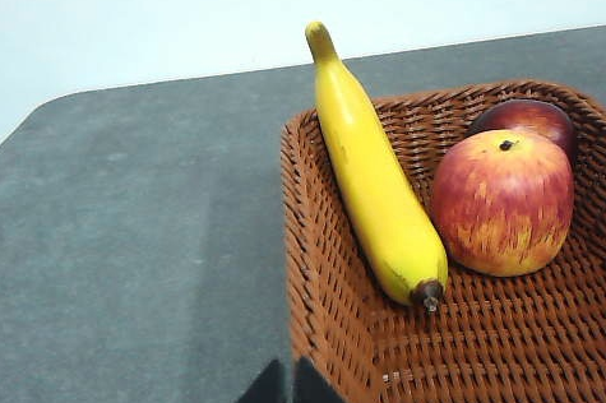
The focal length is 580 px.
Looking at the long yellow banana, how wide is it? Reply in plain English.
I'd put it at 0.037m.
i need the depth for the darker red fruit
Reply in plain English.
It's 0.327m away.
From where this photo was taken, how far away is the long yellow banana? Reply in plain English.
The long yellow banana sits about 0.319m away.
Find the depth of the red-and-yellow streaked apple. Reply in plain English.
The red-and-yellow streaked apple sits about 0.277m away.
